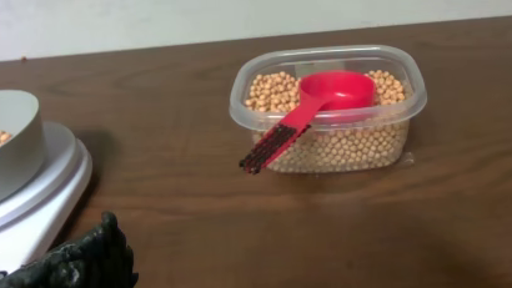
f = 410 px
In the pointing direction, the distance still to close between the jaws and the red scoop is 25cm.
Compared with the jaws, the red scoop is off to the right.
